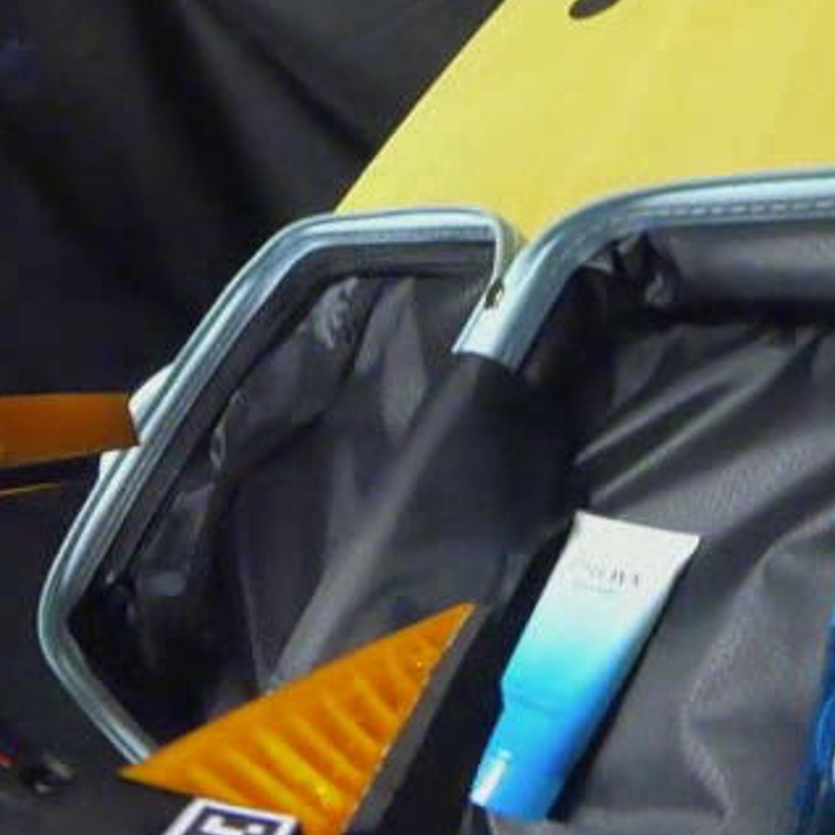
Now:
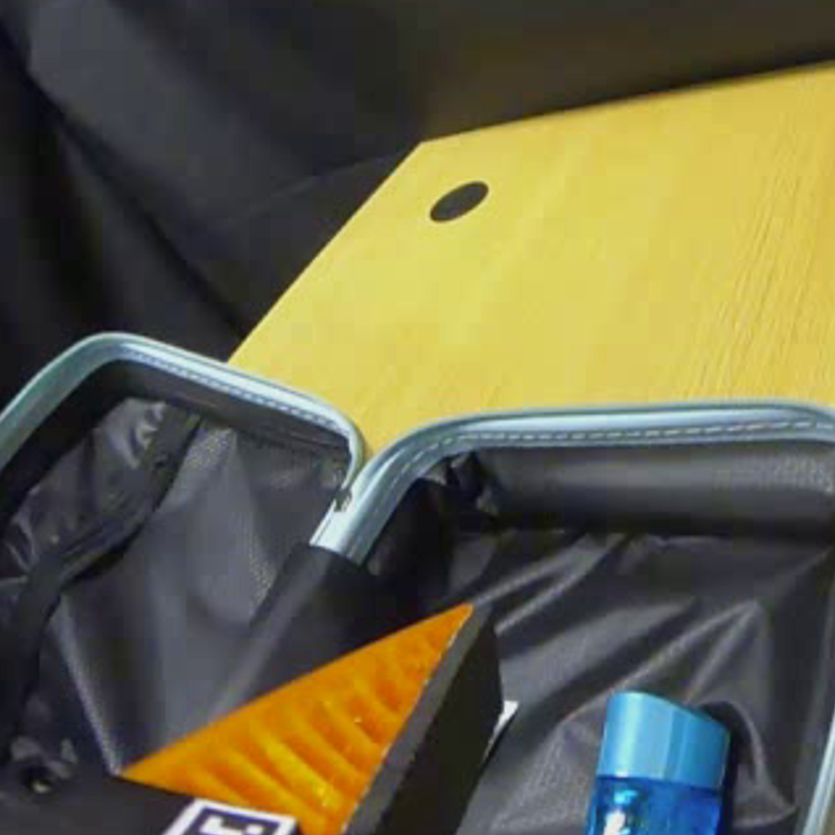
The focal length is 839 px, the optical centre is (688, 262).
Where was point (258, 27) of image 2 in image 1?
out of view
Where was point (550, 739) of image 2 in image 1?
[745, 584]
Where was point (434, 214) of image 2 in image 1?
[573, 12]
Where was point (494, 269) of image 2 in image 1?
[645, 59]
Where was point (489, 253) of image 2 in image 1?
[638, 45]
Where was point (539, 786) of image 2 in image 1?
[731, 651]
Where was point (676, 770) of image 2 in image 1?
out of view
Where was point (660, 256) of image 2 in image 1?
out of view
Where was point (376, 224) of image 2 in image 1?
[510, 27]
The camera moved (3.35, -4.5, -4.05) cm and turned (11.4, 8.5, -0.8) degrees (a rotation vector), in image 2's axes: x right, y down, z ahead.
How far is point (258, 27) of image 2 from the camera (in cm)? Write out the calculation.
Match in image 1: out of view, so can't triangulate
Estimated depth ≈ 69.7 cm
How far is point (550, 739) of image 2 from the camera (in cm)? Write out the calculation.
Match in image 1: (745, 584)
Lens distortion: too large to triangulate
Estimated depth ≈ 27.4 cm
